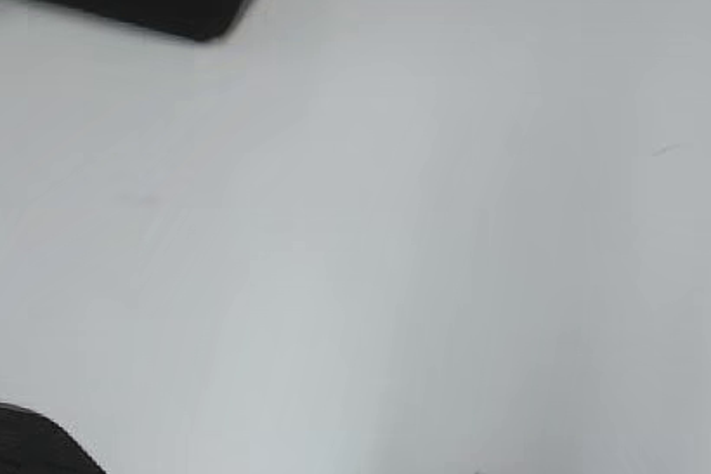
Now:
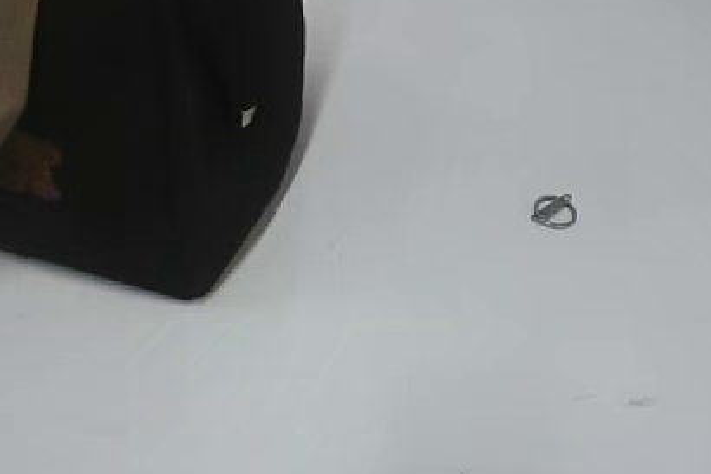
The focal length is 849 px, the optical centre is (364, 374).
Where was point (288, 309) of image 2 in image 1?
[321, 52]
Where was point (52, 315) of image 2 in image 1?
[57, 59]
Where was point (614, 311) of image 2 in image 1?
[707, 52]
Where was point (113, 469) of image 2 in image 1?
[134, 241]
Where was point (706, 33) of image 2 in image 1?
out of view
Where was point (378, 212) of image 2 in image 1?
out of view
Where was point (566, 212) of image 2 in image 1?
out of view
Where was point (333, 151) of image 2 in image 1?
out of view
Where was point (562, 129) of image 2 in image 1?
out of view
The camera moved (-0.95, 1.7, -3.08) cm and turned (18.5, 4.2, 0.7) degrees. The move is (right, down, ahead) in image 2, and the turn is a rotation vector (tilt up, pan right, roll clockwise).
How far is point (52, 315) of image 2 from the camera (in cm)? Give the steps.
In image 1: (57, 59)
Lens distortion: small
With the camera's turn undone = (57, 59) rotated by (-18.5, -4.2, -0.7) degrees = (4, 346)
Shift in x = 4 - 52 = -48 px
Pixels from centre = 4 - 364 = -360 px
Depth = (focal length * move right - pixels from centre * move ahead) / shift = (849 * (-0.95) - (-360) * (-3.08)) / (-48) = (-806.55 - 1108.8) / (-48) = -1915.35 / (-48) = 39.9 cm
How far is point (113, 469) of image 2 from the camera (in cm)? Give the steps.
In image 1: (134, 241)
Lens distortion: small
With the camera's turn undone = (134, 241) rotated by (-18.5, -4.2, -0.7) degrees = (65, 521)
Shift in y = 521 - 469 = 52 px
Pixels from centre = 521 - 374 = 147 px
Depth = (focal length * move down - pixels from centre * move ahead) / shift = (849 * 1.7 - 147 * (-3.08)) / 52 = (1443.3 - (-452.76)) / 52 = 1896.06 / 52 = 36.5 cm
